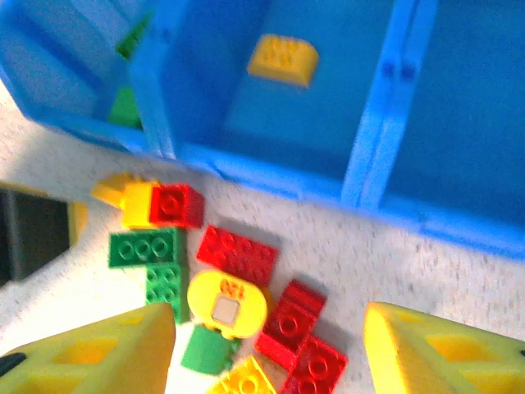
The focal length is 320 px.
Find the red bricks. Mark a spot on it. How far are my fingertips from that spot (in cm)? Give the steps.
Where the fingertips would meet: at (268, 319), depth ≈ 9.3 cm
Red bricks: at (287, 315), depth ≈ 23.8 cm
Ahead = object depth − fingertip depth = 23.8 − 9.3 = 14.5 cm
Right of the fingertips ≈ 1.6 cm
Down from the fingertips ≈ 5.1 cm
Distance = √(ahead² + right² + down²) = √(14.5² + 1.6² + 5.1²) = 15.5 cm
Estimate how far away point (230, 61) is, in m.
0.289
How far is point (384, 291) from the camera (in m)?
0.249
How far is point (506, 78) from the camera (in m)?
0.266
